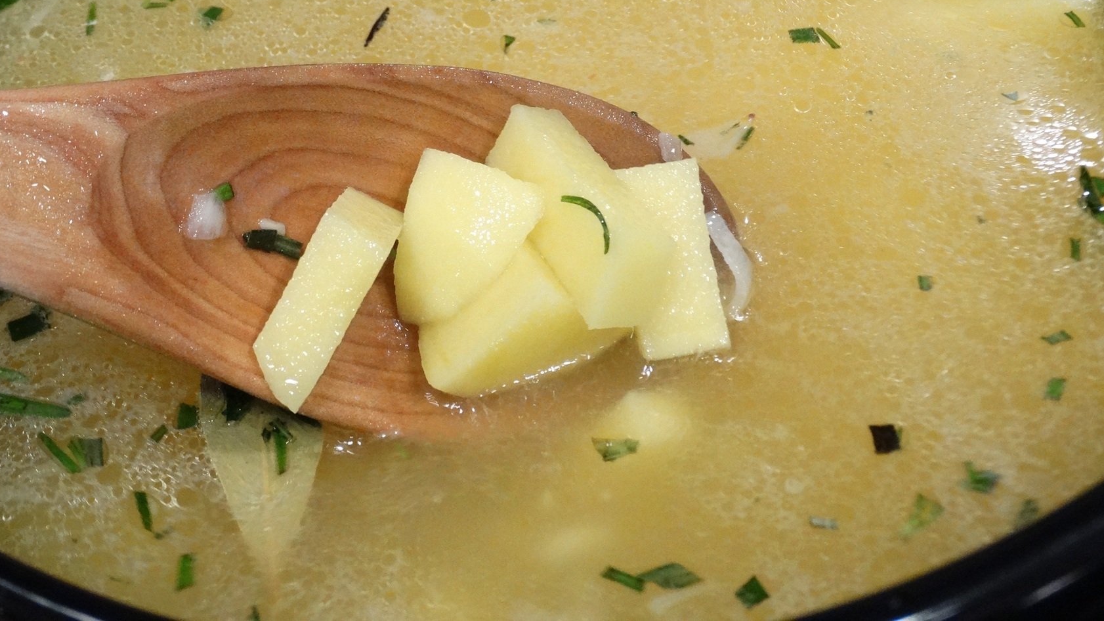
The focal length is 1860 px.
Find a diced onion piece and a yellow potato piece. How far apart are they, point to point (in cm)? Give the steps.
Diced onion piece: pixel (732, 262), depth ≈ 23.7 cm
Yellow potato piece: pixel (324, 293), depth ≈ 22.2 cm
Offset in the image plane ≈ 5.1 cm
Depth offset = 23.7 - 22.2 = 1.5 cm
Straight-line distance = √(offset in the image plane² + depth offset²) = √(5.1² + 1.5²) = 5.3 cm
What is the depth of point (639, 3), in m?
0.269
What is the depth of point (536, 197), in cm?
21.8
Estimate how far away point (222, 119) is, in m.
0.232
